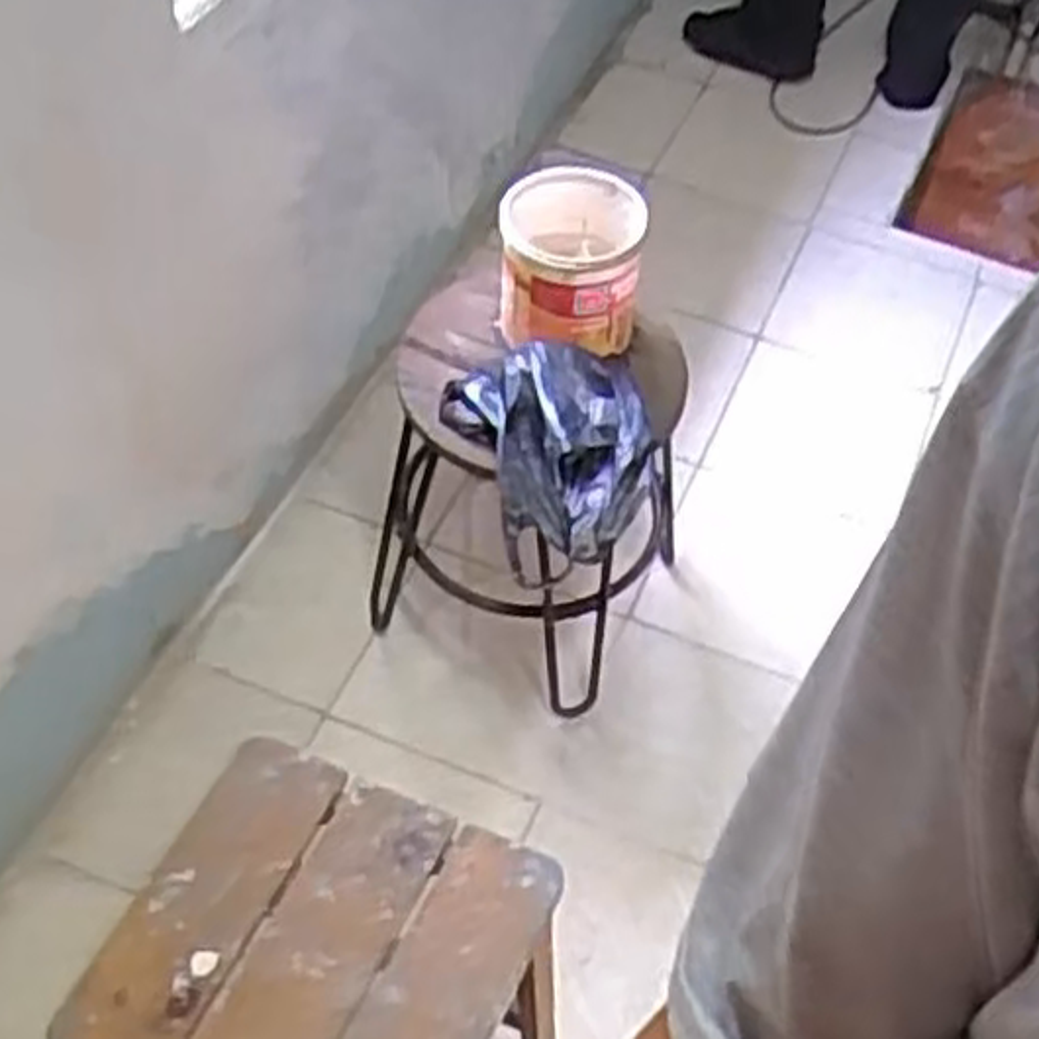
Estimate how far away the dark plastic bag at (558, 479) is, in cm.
144.6
